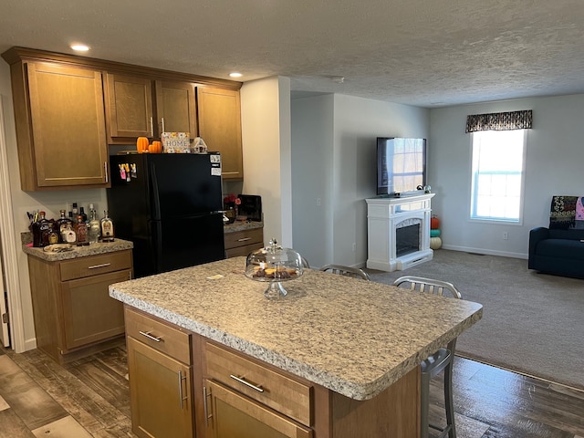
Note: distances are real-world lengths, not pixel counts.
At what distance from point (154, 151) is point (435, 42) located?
2392 mm

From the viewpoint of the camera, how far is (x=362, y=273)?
2.44m

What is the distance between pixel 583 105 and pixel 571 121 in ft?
0.83

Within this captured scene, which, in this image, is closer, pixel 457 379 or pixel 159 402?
pixel 159 402

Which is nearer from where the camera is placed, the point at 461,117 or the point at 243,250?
the point at 243,250

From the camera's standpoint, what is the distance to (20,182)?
3.48 metres

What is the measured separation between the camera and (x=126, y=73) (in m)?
3.71

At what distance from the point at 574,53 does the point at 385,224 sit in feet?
9.85

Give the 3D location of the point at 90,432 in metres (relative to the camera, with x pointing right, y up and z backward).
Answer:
(-1.15, -1.21, -2.50)

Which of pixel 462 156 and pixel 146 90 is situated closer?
pixel 146 90

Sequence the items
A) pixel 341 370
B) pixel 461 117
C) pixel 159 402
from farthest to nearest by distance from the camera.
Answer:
pixel 461 117 > pixel 159 402 > pixel 341 370

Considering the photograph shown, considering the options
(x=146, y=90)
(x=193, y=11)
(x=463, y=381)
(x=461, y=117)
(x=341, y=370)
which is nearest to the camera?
(x=341, y=370)

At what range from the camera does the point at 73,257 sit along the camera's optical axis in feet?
10.7

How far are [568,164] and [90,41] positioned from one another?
20.7 ft

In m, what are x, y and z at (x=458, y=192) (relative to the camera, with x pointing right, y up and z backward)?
(2.81, 0.45, -7.40)

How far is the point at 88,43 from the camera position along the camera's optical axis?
3.04m

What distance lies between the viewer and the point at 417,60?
3773 mm

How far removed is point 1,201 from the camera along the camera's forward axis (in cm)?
340

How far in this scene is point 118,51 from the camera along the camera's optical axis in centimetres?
327

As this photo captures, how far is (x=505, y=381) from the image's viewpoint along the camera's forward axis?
302 centimetres

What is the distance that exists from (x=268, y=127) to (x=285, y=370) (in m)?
3.34

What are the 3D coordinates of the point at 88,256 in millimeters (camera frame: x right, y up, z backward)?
(-1556, -290, -3367)

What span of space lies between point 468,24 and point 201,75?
246cm
